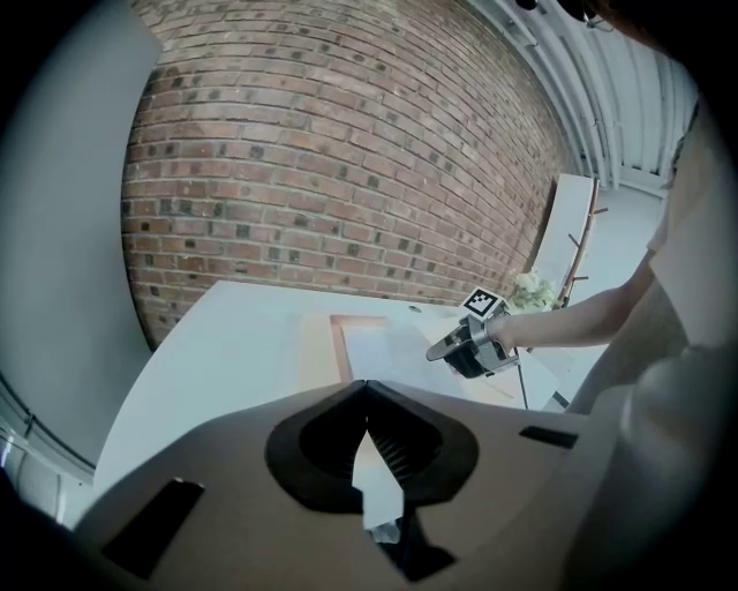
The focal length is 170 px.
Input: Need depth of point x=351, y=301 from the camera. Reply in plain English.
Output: The estimated depth of point x=351, y=301 from the camera is 61.9 centimetres.
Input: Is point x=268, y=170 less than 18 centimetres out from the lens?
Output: nope
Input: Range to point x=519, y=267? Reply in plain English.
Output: Point x=519, y=267 has a depth from the camera of 103.9 centimetres.
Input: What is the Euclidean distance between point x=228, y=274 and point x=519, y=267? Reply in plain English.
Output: The estimated distance from point x=519, y=267 to point x=228, y=274 is 169.1 centimetres.
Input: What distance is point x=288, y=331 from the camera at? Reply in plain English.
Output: Relative to the camera, point x=288, y=331 sits at a depth of 39.0 centimetres.
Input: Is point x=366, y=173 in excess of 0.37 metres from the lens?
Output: yep
